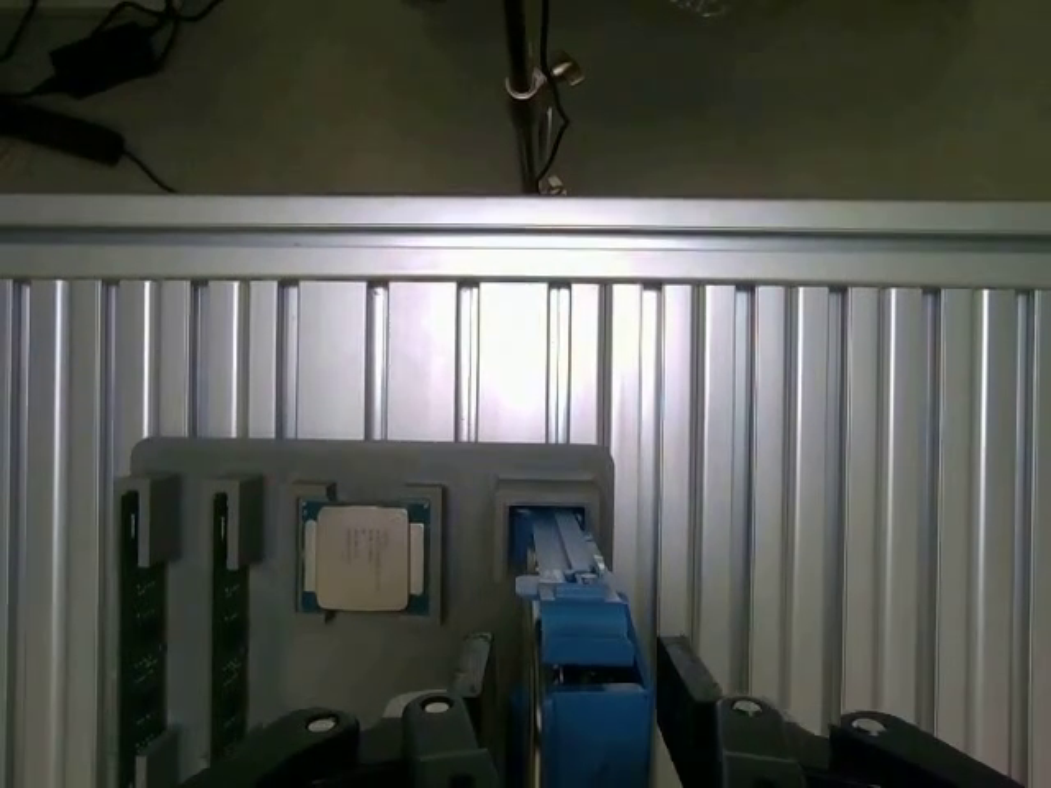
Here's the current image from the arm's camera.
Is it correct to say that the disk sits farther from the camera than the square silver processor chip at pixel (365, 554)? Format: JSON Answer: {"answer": "no"}
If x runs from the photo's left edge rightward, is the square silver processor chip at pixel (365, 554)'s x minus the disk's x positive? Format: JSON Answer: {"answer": "no"}
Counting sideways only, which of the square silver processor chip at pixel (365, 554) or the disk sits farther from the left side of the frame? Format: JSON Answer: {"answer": "the disk"}
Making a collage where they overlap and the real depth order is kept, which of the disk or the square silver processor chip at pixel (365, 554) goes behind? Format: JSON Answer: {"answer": "the square silver processor chip"}
